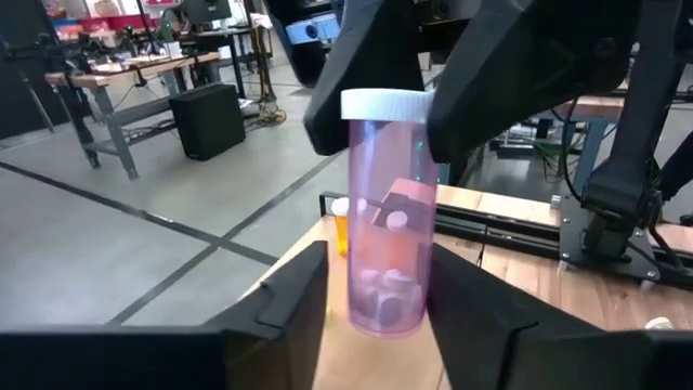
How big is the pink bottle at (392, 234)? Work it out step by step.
Real span ≈ 6.3 cm
Endpoints: (388, 89), (396, 335)
Span in pixels = sqrt((396 - 388)^2 + (335 - 89)^2) = 246 px
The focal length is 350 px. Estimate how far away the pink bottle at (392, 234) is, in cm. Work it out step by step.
Depth = focal length * real span / span in pixels = 350 * 6.3 / 246 = 9.0 cm
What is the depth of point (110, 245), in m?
2.110
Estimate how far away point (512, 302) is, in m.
0.067
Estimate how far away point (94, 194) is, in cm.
271.0
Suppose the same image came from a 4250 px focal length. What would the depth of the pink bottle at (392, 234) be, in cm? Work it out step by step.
Depth = focal length * real span / span in pixels = 4250 * 6.3 / 246 = 108.8 cm
